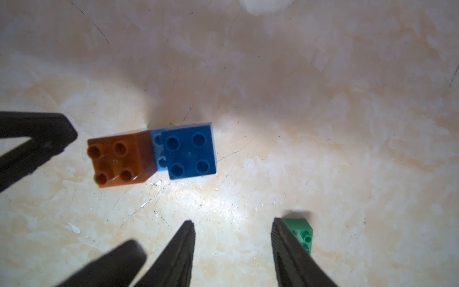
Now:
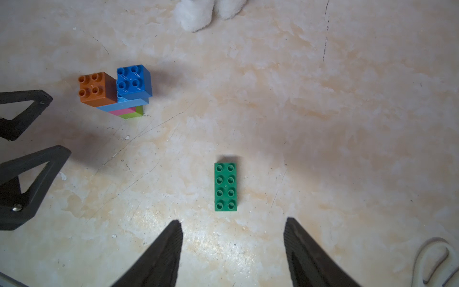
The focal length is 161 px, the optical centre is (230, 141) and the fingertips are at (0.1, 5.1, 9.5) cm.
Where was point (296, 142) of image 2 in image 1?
[383, 197]
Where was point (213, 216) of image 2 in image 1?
[272, 273]
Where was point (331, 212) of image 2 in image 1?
[402, 270]
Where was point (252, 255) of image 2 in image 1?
out of view
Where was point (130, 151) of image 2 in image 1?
[165, 201]
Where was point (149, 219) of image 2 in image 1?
[195, 277]
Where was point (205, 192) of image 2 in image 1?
[265, 249]
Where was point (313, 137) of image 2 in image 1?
[405, 192]
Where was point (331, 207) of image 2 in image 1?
[404, 266]
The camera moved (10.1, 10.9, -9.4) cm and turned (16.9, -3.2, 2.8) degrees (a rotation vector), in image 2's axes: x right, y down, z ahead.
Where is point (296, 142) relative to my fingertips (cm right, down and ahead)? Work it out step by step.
In image 1: (383, 197)
Lens distortion: small
Corrected for the turn = (383, 197) rotated by (-16.9, 3.2, -2.8) degrees = (434, 254)
Disparity in x = 434 - 296 = 138 px
Pixels from centre = 434 - 230 = 204 px
Depth = (focal length · move right - pixels from centre · move ahead) / disparity = (161 · 10.1 - 204 · (-9.4)) / 138 = (1626.1 - (-1917.6)) / 138 = 3543.7 / 138 = 25.7 cm
Right of the camera = (x - centre x) · depth / focal length = (296 - 230) · 25.7 / 161 = 10.5 cm
Down from the camera = (y - centre y) · depth / focal length = (142 - 141) · 25.7 / 161 = 0.2 cm
From the fingertips = (right, down, depth) - fingertips = (10.5, 0.2, 25.7) - (0.1, 5.1, 9.5) = (10.4, -4.9, 16.2) cm
Between the fingers? no
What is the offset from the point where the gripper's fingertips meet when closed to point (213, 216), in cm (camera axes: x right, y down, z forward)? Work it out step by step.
In image 1: (272, 273)
Lens distortion: small
Corrected for the turn = (272, 273) rotated by (-16.9, 3.2, -2.8) degrees = (311, 383)
Disparity in y = 383 - 216 = 167 px
Pixels from centre = 383 - 141 = 242 px
Depth = (focal length · move down - pixels from centre · move ahead) / disparity = (161 · 10.9 - 242 · (-9.4)) / 167 = (1754.9 - (-2274.8)) / 167 = 4029.7 / 167 = 24.1 cm
Right of the camera ≈ -2.5 cm
Down from the camera ≈ 10.4 cm
From the fingertips = (right, down, depth) - fingertips = (-2.5, 10.4, 24.1) - (0.1, 5.1, 9.5) = (-2.6, 5.3, 14.6) cm
Between the fingers? no
